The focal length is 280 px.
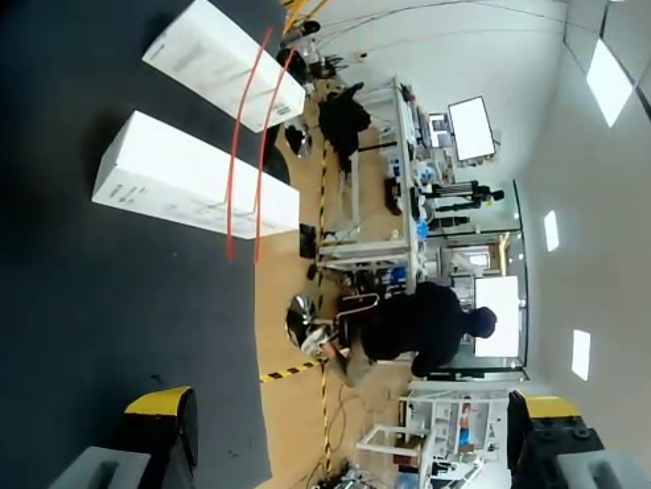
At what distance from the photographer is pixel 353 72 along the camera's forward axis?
2708 mm

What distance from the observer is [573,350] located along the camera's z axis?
228.7 cm

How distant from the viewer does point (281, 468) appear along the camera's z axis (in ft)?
4.490

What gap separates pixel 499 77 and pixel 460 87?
1.755 feet

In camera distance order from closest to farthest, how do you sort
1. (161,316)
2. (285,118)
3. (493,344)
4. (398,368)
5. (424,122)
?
(161,316) < (285,118) < (493,344) < (424,122) < (398,368)

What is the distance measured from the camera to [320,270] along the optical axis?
2132mm

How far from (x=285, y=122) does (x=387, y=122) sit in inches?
75.46

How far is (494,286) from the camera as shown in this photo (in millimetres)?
1783

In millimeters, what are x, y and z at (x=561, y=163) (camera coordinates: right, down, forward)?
(3123, -1229, 2643)

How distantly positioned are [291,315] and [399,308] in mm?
703

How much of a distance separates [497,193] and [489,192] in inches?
8.89

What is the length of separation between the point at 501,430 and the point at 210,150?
188.81 inches

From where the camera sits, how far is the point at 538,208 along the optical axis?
392.6cm

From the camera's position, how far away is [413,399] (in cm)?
363.0

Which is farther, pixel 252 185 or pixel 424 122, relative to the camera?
pixel 424 122

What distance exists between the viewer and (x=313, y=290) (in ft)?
6.621

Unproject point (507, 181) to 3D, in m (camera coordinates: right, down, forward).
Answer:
(3.822, -1.456, 4.932)

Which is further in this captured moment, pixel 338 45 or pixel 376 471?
pixel 376 471

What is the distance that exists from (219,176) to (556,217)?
177.84 inches

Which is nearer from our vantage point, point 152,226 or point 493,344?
point 152,226

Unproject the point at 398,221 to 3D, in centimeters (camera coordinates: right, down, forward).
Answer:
(110.7, -36.7, 418.0)

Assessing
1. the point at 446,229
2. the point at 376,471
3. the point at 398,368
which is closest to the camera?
the point at 376,471

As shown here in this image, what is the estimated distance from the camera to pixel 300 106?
0.448m
